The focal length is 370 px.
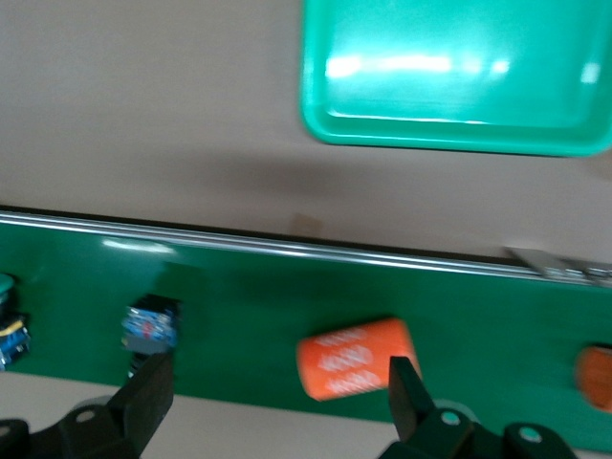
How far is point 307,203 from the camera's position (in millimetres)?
346

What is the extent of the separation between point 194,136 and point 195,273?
0.418ft

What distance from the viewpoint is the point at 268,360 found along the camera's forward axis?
316 mm

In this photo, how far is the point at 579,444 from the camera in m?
0.32

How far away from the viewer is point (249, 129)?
331mm

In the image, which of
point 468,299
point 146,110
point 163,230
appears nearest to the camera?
point 468,299

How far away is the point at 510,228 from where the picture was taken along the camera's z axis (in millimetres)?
335

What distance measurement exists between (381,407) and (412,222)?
0.545ft

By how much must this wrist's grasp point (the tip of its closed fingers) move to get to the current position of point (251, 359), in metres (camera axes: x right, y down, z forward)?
(-0.039, 0.050, 0.154)

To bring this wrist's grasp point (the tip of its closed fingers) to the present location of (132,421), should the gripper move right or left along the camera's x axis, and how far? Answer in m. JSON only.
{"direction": "left", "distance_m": 0.045}

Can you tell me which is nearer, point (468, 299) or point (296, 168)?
point (468, 299)

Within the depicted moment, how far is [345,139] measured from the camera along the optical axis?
0.30m

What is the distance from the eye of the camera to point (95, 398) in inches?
16.45

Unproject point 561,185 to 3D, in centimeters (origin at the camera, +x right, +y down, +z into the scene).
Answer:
(22.1, -3.9, 32.0)

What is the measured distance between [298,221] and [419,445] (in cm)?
27.0

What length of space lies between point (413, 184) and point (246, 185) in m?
0.15

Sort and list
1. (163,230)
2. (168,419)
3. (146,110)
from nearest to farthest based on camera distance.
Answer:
(163,230), (146,110), (168,419)

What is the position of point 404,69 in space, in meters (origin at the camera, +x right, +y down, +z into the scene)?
(0.080, -0.134, 0.306)

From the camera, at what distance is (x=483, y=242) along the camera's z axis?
1.119ft

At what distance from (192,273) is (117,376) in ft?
0.46

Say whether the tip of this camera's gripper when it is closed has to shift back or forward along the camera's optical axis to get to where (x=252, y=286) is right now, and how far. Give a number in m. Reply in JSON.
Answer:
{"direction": "forward", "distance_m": 0.134}

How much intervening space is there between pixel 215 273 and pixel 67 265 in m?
0.13

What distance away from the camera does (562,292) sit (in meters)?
0.28

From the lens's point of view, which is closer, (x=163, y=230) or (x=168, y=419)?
(x=163, y=230)

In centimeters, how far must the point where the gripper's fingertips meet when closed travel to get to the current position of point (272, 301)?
13.7

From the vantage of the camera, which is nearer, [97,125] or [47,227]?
[47,227]

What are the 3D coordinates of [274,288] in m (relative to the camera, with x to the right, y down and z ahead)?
(-0.027, 0.046, 0.296)
